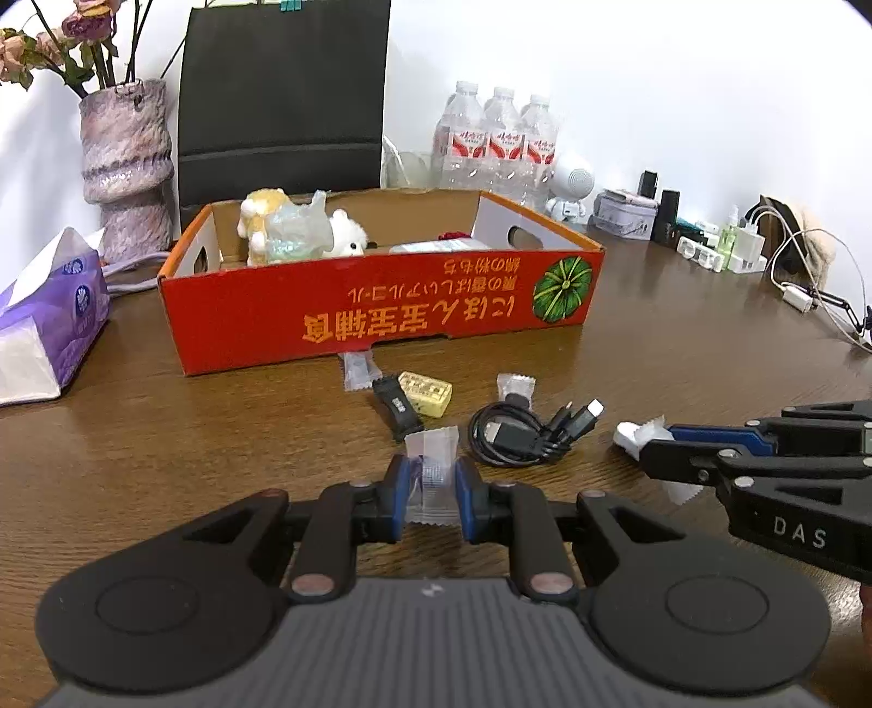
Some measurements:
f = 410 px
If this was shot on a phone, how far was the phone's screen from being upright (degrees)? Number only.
33
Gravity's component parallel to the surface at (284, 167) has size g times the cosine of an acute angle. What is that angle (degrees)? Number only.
2
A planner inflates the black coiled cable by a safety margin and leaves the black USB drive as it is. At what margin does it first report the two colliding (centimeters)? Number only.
2.4
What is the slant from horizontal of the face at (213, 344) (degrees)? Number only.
87
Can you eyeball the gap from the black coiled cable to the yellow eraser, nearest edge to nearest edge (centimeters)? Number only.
2.3
